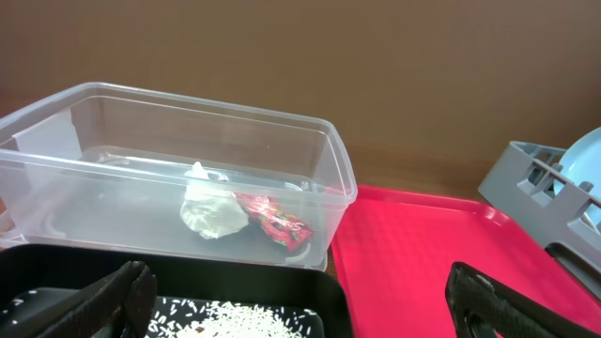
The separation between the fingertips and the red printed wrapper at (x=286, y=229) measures 18.6 cm.
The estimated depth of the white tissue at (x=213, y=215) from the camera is 26.7 cm.
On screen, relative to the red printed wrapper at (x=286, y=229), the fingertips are lower.
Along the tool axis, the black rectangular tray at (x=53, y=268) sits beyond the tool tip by 11.1 cm.
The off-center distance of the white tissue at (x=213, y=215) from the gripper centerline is 7.7 cm left.
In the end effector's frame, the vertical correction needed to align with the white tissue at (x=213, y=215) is 8.1 cm down.
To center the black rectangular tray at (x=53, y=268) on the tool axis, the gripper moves 19.9 cm left and 10.5 cm down.
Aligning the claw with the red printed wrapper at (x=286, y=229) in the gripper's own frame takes 1.3 cm left and 10.0 cm down.
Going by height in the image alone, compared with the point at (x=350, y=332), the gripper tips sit higher.
